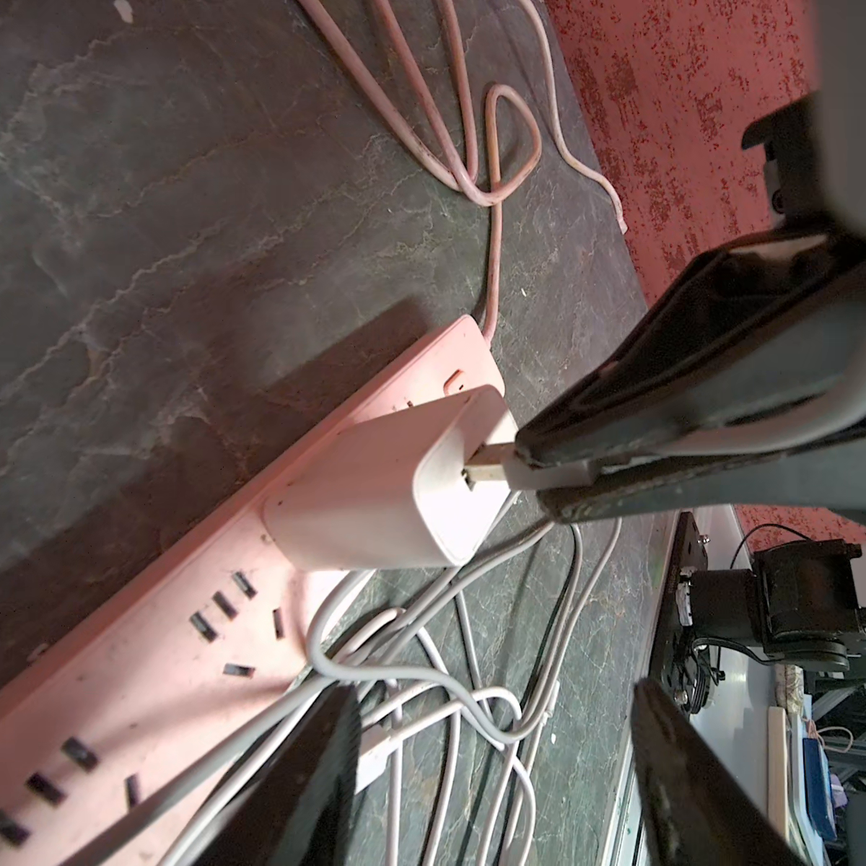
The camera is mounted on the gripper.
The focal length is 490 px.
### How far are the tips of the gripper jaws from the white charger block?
about 1.8 inches

